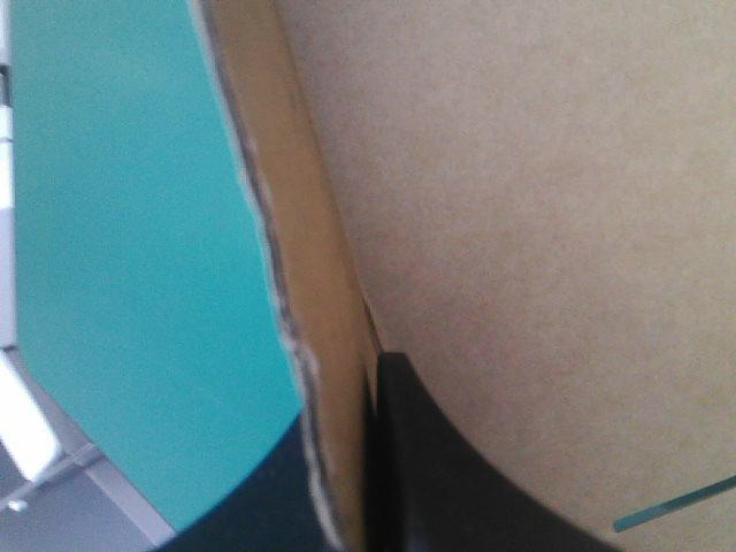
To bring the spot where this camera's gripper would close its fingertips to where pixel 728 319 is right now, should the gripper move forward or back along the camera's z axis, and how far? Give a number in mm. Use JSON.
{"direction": "forward", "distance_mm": 98}

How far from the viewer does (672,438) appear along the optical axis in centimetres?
24.2

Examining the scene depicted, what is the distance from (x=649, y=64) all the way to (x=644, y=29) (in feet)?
0.04

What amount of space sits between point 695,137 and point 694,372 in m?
0.09

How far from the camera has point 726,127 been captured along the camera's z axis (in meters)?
0.20

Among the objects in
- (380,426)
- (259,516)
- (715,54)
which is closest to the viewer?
(259,516)

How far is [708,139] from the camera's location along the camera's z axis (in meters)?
0.21

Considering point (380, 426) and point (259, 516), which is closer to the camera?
point (259, 516)

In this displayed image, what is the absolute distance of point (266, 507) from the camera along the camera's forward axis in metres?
0.07

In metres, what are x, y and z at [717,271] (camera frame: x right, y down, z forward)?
(0.133, 0.009, 0.216)

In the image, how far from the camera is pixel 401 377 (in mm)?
104

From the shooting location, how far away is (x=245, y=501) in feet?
0.22

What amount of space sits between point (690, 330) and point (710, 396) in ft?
0.09

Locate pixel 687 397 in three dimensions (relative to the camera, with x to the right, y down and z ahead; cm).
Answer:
(13.2, 6.1, 23.4)

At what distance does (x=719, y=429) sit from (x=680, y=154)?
4.41 inches

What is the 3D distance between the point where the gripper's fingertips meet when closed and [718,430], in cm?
18.4

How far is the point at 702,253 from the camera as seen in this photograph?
0.22m

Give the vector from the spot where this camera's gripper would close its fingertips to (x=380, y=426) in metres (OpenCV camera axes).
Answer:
(0.001, 0.001, -0.017)

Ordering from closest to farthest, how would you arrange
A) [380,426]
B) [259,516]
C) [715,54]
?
[259,516], [380,426], [715,54]

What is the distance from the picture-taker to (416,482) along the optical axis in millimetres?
72

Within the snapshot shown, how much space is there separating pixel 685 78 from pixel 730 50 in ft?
0.05

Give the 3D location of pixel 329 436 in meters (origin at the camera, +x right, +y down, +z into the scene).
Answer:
(-0.005, 0.028, 0.084)

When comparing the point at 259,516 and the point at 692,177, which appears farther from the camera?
the point at 692,177

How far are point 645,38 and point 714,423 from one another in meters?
0.15

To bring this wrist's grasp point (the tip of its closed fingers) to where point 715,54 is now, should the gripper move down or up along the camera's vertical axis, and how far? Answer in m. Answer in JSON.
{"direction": "up", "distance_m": 0.098}

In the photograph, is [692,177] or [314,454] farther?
[692,177]

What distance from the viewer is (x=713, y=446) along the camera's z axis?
0.766 ft
